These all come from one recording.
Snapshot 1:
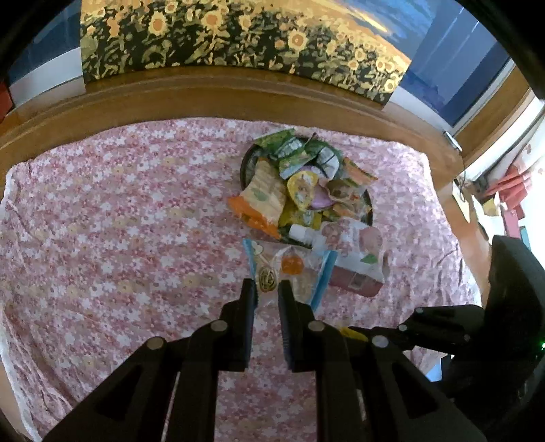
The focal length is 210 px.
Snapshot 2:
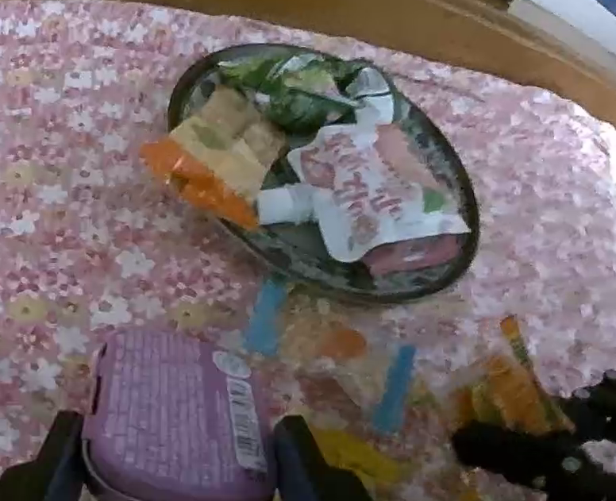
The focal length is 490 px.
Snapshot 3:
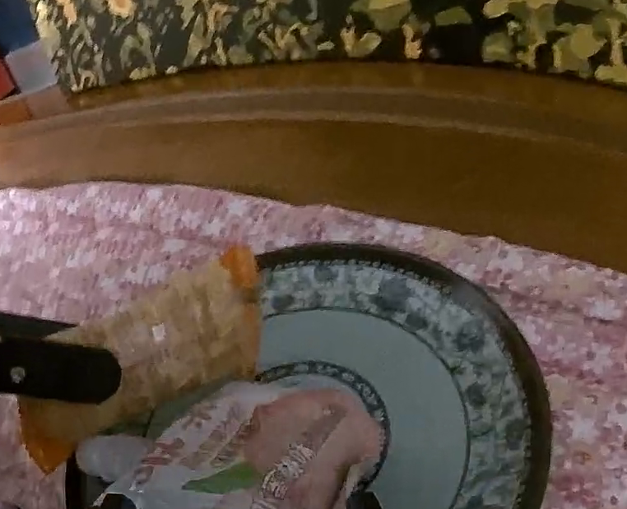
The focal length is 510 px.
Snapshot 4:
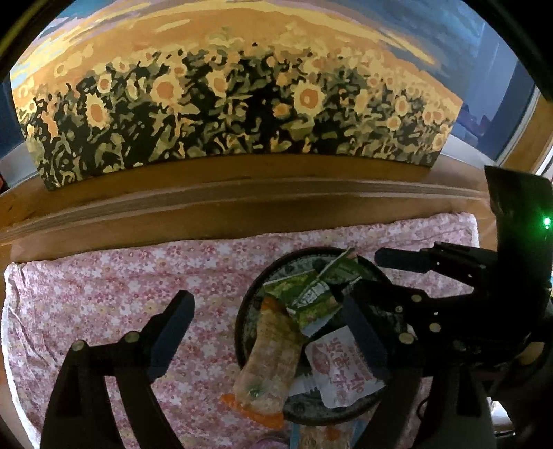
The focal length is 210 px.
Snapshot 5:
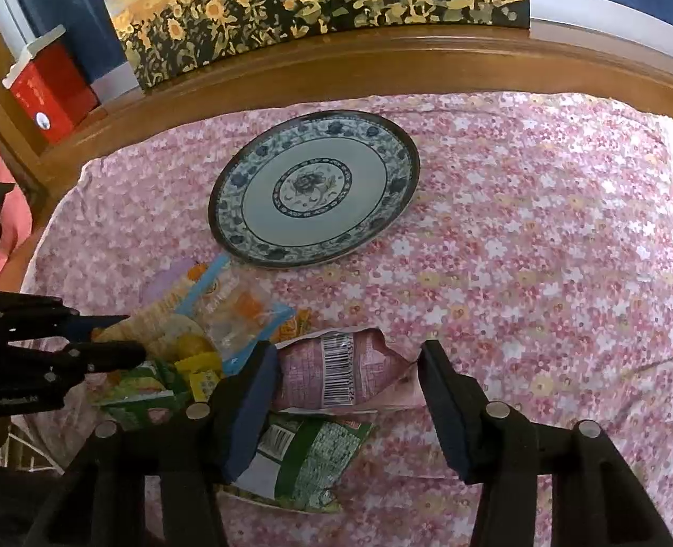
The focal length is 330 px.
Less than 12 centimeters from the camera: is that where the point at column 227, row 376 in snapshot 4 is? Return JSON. {"estimate": false}
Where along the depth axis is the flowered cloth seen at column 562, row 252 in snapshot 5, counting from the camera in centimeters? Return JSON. {"estimate_cm": 17.5}
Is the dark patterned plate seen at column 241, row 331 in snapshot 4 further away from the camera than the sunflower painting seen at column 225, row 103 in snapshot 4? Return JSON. {"estimate": true}
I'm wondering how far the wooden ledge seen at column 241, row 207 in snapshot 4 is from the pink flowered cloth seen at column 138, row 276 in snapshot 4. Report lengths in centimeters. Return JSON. {"estimate_cm": 12.0}
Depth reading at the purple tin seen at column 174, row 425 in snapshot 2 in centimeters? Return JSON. {"estimate_cm": 9.9}
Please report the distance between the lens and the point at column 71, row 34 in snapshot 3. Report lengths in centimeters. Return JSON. {"estimate_cm": 31.8}
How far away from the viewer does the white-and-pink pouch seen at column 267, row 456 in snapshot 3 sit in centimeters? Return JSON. {"estimate_cm": 12.3}
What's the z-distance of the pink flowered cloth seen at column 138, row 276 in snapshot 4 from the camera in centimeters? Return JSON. {"estimate_cm": 17.2}
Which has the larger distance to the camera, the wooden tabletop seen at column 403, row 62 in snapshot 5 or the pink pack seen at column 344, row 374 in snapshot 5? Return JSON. {"estimate": "wooden tabletop"}
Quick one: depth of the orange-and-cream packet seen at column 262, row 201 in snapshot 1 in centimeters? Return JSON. {"estimate_cm": 17.4}
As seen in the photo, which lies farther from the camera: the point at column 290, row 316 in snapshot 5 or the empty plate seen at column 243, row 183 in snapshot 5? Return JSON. {"estimate": "empty plate seen at column 243, row 183 in snapshot 5"}
